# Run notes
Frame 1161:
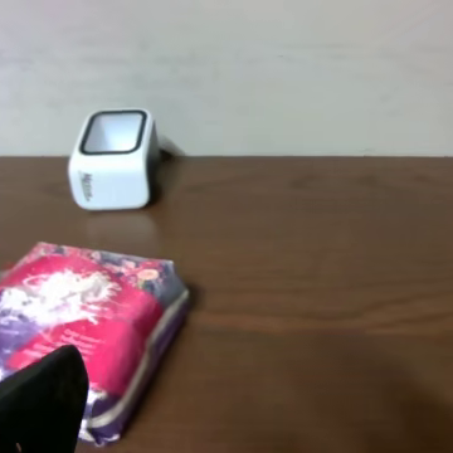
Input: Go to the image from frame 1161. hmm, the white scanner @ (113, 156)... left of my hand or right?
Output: Looks like left.
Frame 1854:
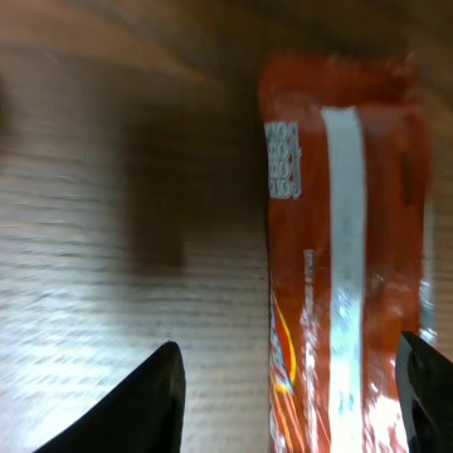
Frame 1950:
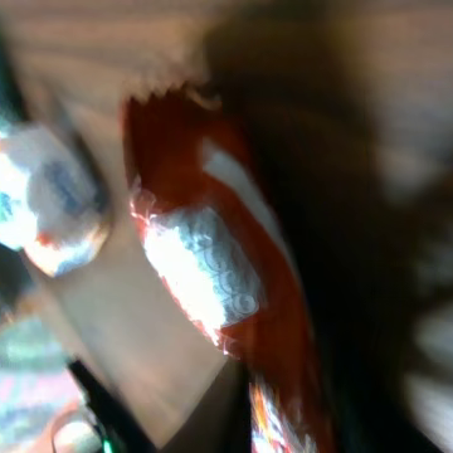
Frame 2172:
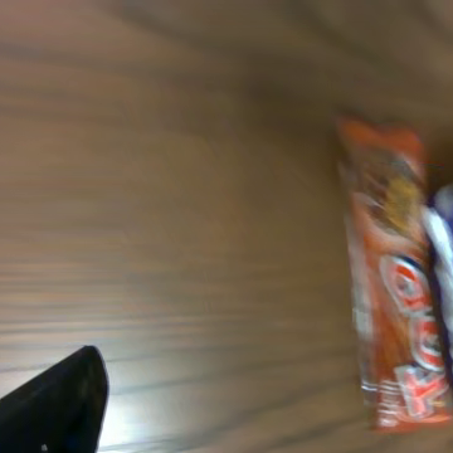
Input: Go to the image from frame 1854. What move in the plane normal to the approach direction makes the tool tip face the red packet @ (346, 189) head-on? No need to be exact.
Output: Go 2 cm to the right and 3 cm up.
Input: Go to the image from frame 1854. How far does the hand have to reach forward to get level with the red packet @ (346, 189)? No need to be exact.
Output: Around 3 cm forward.
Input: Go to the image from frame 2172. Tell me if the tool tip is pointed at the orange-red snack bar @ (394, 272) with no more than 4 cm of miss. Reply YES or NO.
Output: NO
